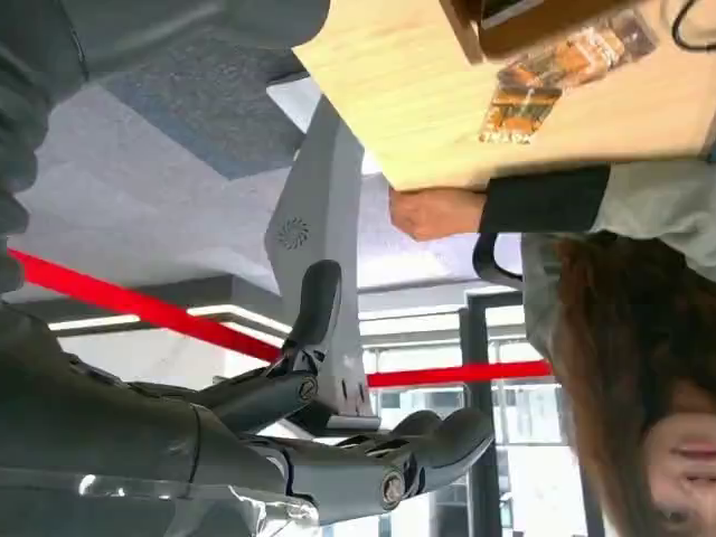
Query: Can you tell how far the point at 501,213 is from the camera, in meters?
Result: 0.540m
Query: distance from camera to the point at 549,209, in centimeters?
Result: 52.4cm
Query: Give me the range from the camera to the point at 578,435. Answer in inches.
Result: 24.5in
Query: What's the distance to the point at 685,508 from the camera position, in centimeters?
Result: 51.1cm
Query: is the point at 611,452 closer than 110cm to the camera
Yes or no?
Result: Yes
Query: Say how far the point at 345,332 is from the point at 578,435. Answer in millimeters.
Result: 650mm
